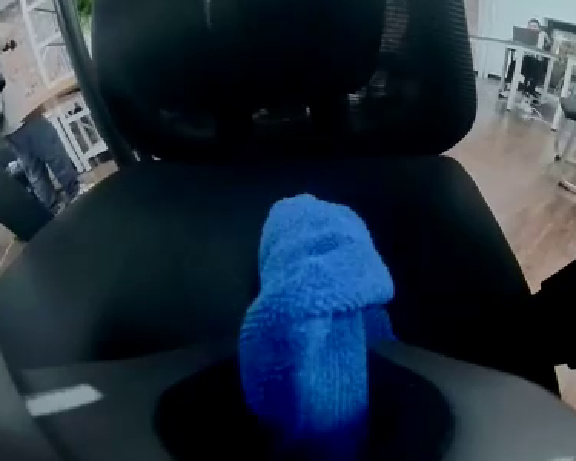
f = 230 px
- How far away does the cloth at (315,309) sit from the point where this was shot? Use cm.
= 6.6
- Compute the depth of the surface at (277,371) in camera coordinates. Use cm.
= 6.8
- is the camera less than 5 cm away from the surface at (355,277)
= nope
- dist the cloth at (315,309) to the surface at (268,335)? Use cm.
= 1.8
